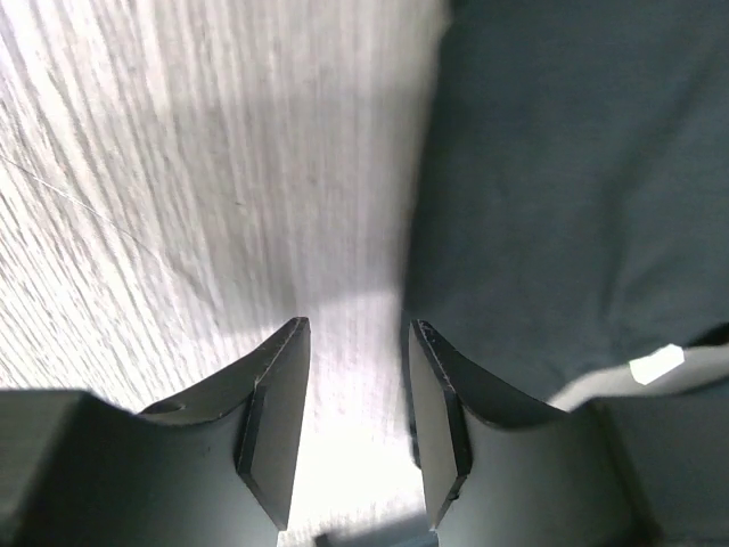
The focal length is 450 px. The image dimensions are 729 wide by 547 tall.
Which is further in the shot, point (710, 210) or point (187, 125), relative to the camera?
point (710, 210)

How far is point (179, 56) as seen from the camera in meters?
0.097

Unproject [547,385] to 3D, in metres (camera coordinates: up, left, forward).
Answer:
(-0.058, -0.094, 0.230)

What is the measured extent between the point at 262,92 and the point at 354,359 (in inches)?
4.35

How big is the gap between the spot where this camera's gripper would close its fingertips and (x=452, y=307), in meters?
0.041

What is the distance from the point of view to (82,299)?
4.97 inches

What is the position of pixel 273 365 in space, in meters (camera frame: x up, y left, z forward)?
(-0.020, 0.020, 0.099)

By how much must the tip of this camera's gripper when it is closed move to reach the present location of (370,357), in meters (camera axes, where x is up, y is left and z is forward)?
(-0.017, -0.005, 0.035)

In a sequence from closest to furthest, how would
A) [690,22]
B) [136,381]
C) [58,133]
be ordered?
1. [58,133]
2. [690,22]
3. [136,381]

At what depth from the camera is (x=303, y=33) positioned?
0.102m

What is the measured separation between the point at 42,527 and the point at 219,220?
0.100 m

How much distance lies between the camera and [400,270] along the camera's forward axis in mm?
157

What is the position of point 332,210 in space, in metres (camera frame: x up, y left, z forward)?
(0.019, 0.010, 0.134)

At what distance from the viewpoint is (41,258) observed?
0.115 meters

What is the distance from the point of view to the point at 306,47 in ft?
0.340

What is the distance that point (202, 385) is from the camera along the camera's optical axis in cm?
8.7

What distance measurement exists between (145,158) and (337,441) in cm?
16.1

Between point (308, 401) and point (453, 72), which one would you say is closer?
point (453, 72)

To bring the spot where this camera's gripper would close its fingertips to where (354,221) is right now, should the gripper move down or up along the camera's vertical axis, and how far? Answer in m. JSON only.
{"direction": "up", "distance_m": 0.034}

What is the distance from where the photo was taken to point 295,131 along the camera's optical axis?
11.5 cm

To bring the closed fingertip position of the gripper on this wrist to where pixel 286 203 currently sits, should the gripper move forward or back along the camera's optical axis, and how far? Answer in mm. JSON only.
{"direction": "back", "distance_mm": 22}

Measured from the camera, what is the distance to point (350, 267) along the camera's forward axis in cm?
15.0

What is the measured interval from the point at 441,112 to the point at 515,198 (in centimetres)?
4.0

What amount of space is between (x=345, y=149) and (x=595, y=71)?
0.237ft

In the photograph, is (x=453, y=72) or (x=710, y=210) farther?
(x=710, y=210)

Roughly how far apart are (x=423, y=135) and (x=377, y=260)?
4.5cm

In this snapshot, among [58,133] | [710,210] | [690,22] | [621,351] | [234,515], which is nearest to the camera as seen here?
[234,515]
